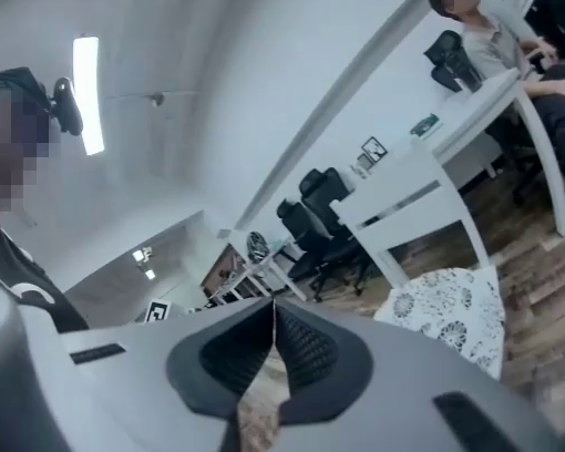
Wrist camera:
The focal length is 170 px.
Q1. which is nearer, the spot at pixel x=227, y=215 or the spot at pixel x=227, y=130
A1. The spot at pixel x=227, y=130 sits closer.

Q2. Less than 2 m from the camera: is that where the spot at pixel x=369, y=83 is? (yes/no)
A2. Yes

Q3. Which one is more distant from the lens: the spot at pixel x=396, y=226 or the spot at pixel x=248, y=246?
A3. The spot at pixel x=248, y=246 is further.

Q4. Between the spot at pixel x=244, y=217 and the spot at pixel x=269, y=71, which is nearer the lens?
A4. Pretty sure it's the spot at pixel x=269, y=71.

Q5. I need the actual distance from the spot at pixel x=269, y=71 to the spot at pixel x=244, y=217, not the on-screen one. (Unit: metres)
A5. The distance is about 2.01 m.

